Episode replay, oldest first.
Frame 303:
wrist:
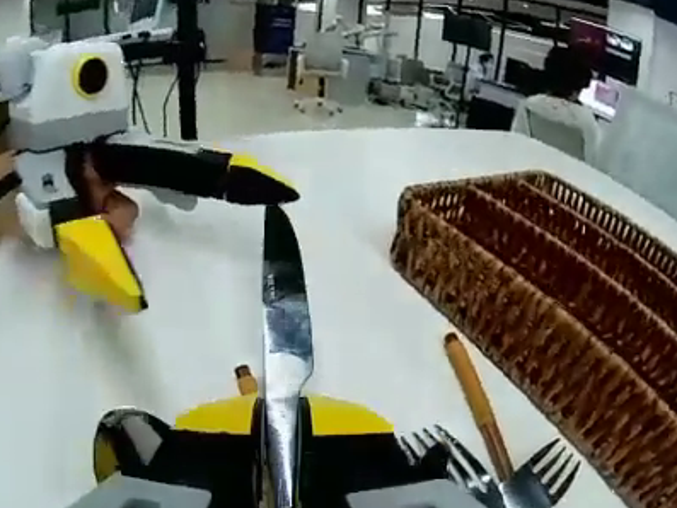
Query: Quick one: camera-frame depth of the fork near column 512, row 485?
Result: 11.4cm.
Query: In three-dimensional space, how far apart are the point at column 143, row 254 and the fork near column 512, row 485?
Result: 25.7cm.
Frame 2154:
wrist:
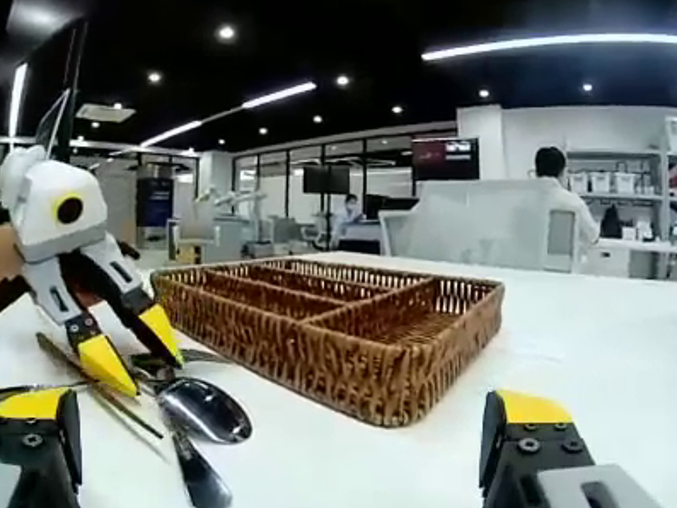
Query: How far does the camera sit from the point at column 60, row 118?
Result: 57.7cm.
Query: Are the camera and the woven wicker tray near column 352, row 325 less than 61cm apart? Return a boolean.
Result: True
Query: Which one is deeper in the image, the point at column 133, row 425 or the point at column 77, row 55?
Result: The point at column 77, row 55.
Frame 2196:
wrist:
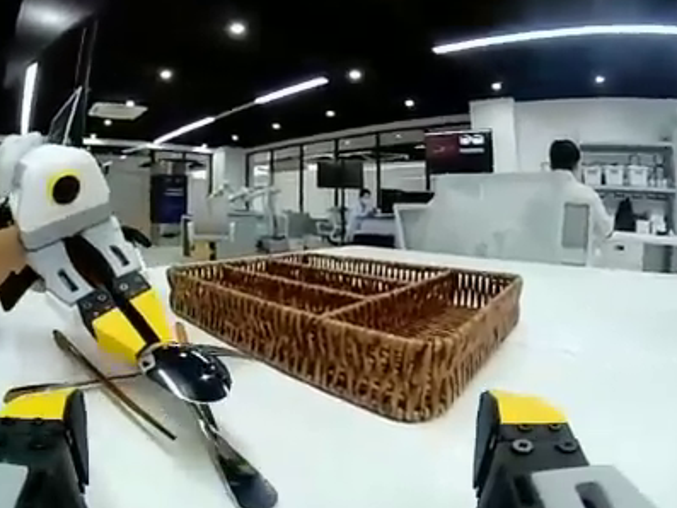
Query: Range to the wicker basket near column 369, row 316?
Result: 30.3cm.
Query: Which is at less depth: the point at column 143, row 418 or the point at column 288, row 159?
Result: The point at column 143, row 418.
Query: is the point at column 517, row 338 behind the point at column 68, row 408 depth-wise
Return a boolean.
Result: True
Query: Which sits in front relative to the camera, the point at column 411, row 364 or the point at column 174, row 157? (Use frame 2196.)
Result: The point at column 411, row 364.
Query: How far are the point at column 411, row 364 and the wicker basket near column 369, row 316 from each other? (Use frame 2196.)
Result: 10.6cm.
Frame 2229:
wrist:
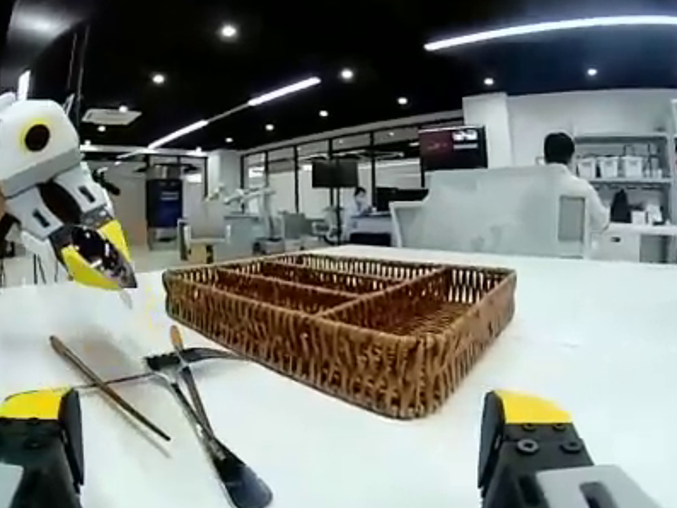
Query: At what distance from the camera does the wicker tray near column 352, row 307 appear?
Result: 29.0cm.
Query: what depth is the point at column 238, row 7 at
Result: 281.2cm.
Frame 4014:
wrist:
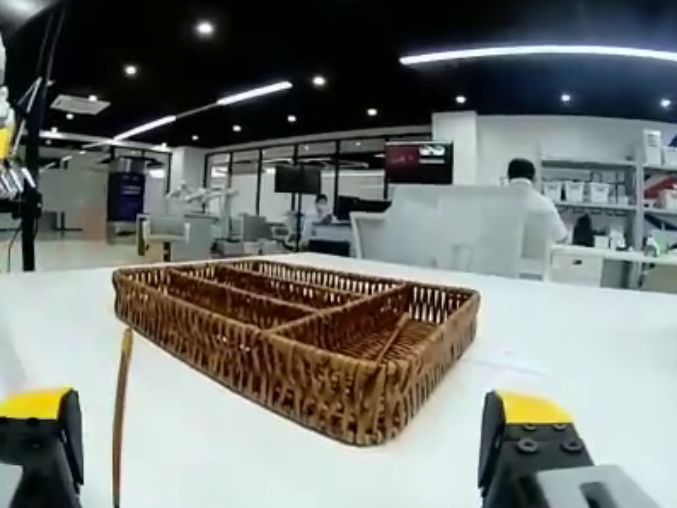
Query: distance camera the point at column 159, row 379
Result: 23.9cm.
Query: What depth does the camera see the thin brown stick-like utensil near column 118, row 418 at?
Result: 17.6cm.
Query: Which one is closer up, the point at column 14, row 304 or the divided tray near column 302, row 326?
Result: The divided tray near column 302, row 326.
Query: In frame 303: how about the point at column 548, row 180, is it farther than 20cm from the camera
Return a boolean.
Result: True
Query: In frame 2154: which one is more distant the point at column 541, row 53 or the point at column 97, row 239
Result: The point at column 541, row 53.
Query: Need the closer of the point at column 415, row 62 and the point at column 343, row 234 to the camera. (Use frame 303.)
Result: The point at column 343, row 234.
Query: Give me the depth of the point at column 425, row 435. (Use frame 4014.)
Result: 20.4cm.
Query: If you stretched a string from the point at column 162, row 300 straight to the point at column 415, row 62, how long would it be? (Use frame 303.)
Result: 554.0cm.
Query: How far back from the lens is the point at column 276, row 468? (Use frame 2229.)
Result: 16.7cm.
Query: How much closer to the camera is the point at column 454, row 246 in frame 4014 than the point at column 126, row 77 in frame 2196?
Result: 283.2cm.
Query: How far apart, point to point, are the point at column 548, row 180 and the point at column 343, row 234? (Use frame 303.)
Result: 25.8cm.
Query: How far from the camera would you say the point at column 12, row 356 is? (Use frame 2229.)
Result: 22.7cm.
